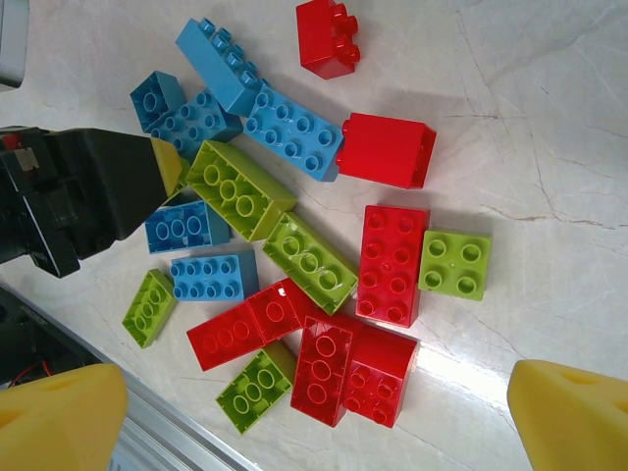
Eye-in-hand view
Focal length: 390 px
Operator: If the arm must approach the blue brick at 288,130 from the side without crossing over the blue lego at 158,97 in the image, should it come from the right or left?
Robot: right
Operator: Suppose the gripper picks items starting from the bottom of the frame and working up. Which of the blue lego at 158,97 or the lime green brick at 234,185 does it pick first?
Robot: the lime green brick
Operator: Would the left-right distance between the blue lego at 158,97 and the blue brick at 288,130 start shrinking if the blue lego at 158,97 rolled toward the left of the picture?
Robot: no
